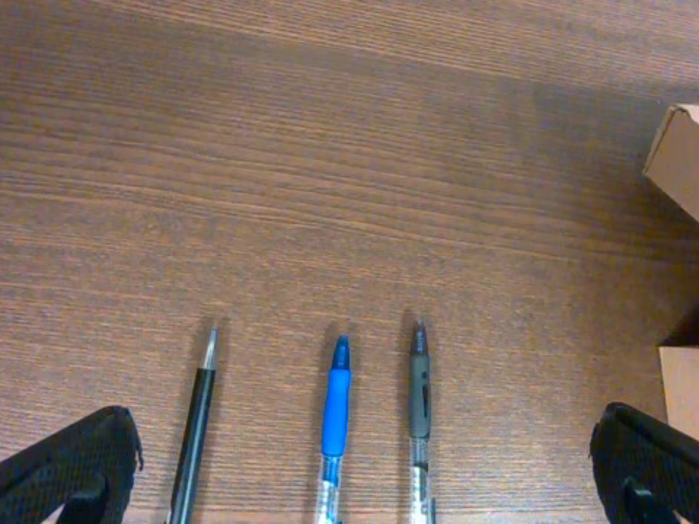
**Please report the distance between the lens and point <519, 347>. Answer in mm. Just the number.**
252

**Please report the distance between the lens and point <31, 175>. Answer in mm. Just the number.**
245

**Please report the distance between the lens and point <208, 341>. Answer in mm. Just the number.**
239

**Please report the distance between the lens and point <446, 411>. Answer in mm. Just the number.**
244

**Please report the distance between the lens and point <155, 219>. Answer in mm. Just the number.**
246

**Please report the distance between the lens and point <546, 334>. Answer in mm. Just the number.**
254

